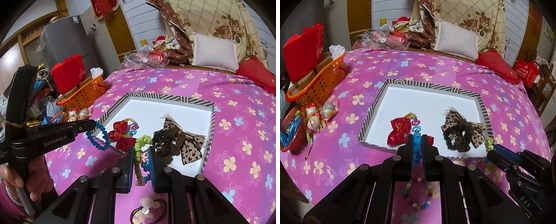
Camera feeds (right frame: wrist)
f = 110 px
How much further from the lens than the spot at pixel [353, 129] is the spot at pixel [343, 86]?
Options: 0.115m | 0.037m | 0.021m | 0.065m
0.115m
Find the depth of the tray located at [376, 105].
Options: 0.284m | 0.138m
0.284m
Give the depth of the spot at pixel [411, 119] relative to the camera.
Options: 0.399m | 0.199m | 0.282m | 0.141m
0.282m
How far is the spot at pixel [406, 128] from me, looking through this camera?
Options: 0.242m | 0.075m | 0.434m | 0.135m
0.242m
